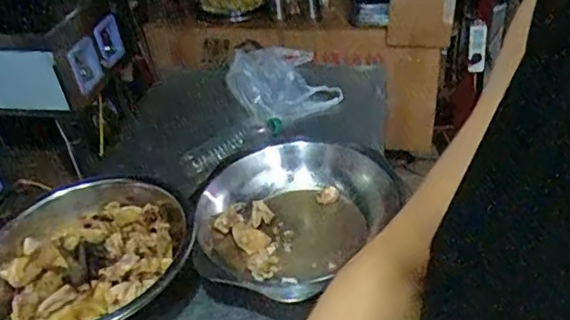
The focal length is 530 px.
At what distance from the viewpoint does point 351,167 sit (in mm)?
933

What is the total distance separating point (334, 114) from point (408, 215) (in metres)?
0.92

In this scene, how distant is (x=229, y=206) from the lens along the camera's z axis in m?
0.95

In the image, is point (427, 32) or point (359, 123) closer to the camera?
point (359, 123)

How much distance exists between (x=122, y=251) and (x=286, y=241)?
263mm

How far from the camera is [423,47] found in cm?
191.3

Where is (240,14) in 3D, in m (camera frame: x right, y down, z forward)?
(-0.170, -0.565, 2.062)

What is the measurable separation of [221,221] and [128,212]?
15.8 centimetres

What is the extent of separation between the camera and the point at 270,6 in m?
2.29

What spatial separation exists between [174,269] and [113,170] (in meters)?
2.04

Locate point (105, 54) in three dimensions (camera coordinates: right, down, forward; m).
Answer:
(-0.736, -0.433, 2.205)

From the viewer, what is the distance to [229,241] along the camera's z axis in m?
0.88

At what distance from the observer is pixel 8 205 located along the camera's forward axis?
2.21 meters

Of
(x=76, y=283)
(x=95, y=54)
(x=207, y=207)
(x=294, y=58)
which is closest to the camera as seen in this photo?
(x=76, y=283)

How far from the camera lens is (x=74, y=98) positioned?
2.02 metres

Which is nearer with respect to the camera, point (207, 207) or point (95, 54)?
point (207, 207)

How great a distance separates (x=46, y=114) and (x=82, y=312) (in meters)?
1.38

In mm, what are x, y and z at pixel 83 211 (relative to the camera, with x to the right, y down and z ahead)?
(-353, 89, 945)

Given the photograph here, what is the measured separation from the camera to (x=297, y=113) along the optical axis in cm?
122.7

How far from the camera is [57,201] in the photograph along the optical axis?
0.94 m

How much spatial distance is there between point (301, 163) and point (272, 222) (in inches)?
4.98

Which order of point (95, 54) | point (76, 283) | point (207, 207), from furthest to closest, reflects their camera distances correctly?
point (95, 54) → point (207, 207) → point (76, 283)
